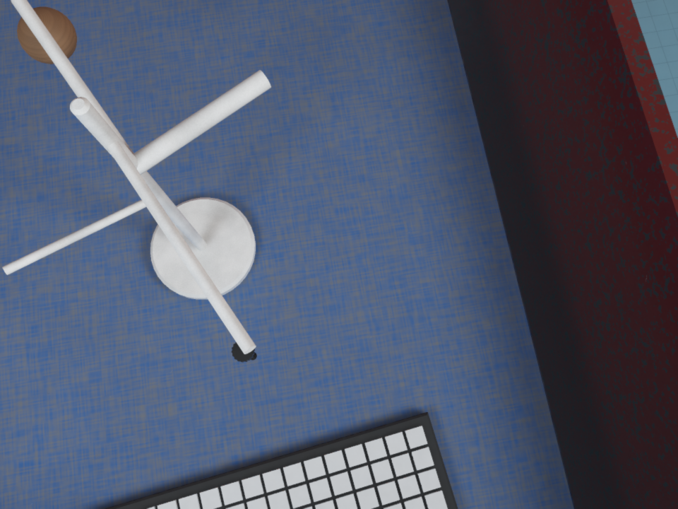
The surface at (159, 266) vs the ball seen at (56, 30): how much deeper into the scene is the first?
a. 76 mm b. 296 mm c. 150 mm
c
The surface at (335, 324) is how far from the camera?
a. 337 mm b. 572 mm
b
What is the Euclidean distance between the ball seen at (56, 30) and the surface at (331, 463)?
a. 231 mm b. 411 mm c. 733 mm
b
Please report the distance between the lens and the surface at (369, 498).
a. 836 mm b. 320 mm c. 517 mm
c
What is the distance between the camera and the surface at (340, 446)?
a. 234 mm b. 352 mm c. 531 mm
c
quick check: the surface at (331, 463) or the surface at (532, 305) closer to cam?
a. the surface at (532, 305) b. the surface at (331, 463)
b
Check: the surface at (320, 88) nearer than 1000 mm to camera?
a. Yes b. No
a
